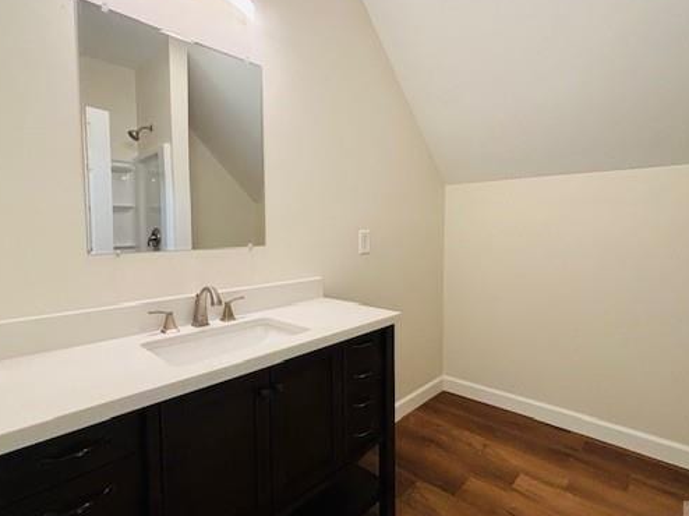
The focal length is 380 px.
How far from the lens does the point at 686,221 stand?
1657mm

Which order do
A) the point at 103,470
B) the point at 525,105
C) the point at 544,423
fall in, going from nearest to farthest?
the point at 103,470, the point at 525,105, the point at 544,423

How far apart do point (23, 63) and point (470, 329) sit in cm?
248

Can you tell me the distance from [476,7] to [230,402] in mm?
1890

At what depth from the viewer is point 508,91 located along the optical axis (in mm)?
1853

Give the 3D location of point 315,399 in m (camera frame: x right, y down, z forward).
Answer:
(-0.08, 0.45, 1.24)

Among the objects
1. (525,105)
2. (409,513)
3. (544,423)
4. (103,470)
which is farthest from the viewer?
(544,423)

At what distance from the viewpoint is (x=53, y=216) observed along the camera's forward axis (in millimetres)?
1159

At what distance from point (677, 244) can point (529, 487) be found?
1.36 m

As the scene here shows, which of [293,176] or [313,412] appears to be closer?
[313,412]

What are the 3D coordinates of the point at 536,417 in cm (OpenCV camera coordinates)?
(119, 98, 224)

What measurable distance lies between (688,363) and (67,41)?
9.16 feet

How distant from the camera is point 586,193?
196cm

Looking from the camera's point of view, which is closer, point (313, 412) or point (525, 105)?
point (313, 412)

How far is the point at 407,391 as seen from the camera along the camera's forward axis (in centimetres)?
239

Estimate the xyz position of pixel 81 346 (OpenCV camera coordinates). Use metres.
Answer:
(-0.76, 0.26, 1.19)

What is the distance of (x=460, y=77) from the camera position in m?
1.94

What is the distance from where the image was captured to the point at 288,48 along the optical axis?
1.66 m

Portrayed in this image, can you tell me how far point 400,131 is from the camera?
223 centimetres

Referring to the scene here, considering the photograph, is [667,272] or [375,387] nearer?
[375,387]

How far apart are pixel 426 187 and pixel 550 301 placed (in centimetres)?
104

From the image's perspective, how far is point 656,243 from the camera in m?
1.75

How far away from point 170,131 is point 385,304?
1378 millimetres
